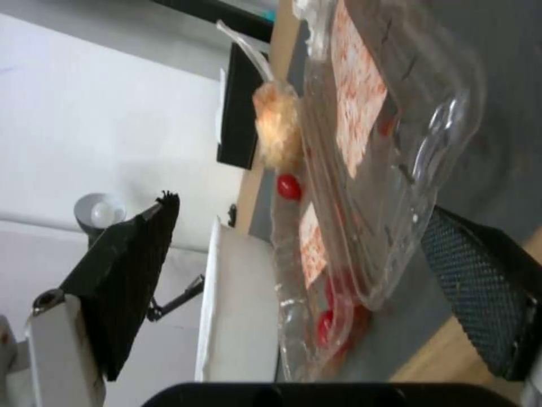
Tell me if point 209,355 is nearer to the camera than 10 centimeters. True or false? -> False.
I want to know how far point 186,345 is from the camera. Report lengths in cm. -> Roughly 123.7 centimeters.
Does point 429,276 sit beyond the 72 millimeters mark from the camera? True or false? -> True.
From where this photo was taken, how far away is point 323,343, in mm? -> Roughly 198 millimeters.
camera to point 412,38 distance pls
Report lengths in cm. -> Roughly 17.1 centimeters.
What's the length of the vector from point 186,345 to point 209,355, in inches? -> Roughly 41.3 inches.
